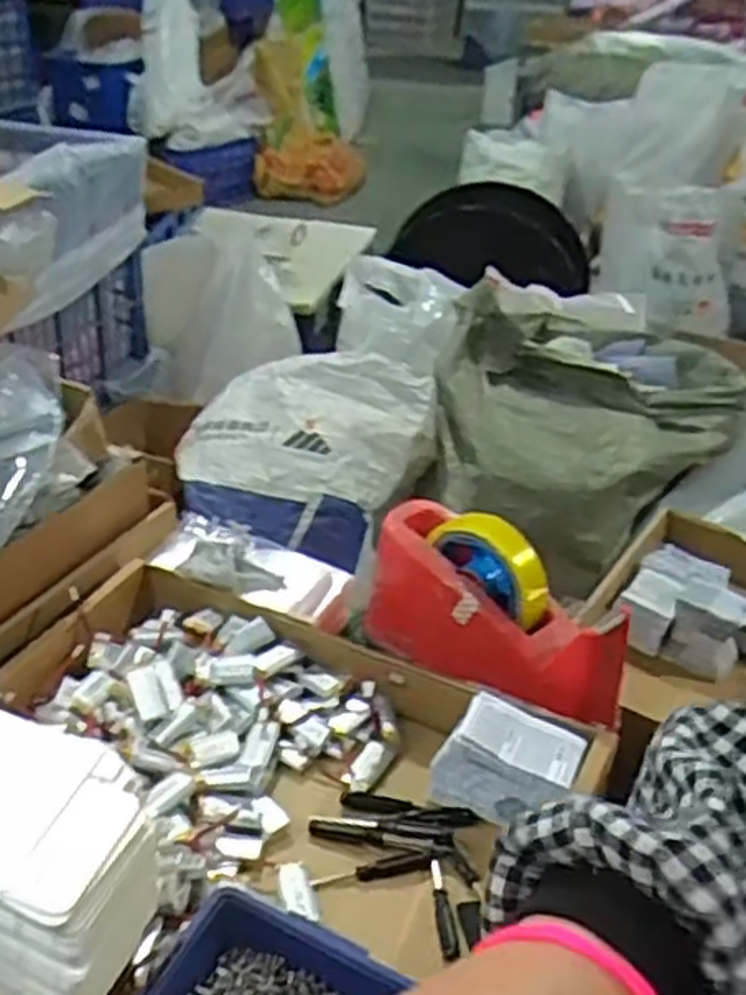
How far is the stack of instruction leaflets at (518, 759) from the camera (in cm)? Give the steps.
Opposite edges: (446, 739), (567, 794)
Actual size ~ 8.4 cm
Size in the image = sqrt((567 - 446)**2 + (794 - 739)**2) = 133 px
Focal length ~ 980 px
Distance = focal length * actual size / size in the image = 980 * 8.4 / 133 = 61.9 cm
